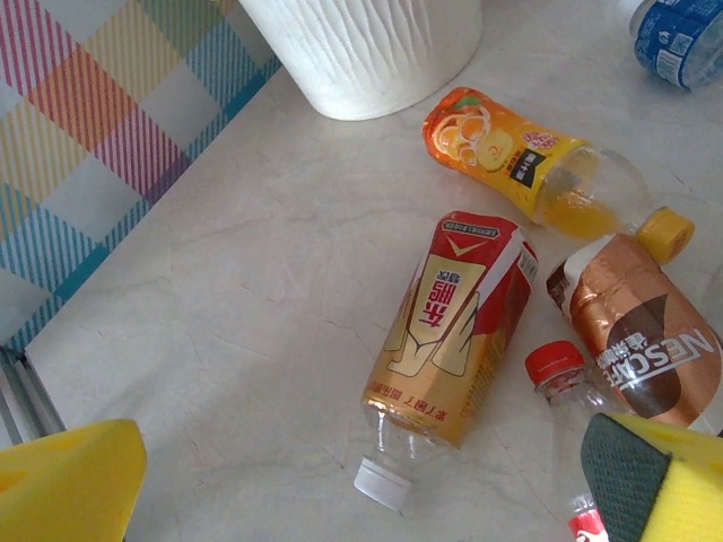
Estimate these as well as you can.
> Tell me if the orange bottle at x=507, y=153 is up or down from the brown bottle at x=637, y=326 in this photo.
up
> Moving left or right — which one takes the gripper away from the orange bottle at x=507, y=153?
left
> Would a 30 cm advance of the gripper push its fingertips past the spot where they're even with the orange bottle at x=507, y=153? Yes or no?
yes
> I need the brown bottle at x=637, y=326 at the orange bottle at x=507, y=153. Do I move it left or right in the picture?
left
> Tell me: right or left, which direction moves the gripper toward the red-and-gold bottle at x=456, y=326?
right
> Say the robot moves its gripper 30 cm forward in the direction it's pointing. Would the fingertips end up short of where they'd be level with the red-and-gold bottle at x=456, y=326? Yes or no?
no
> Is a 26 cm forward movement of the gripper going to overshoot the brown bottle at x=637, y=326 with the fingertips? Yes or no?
yes
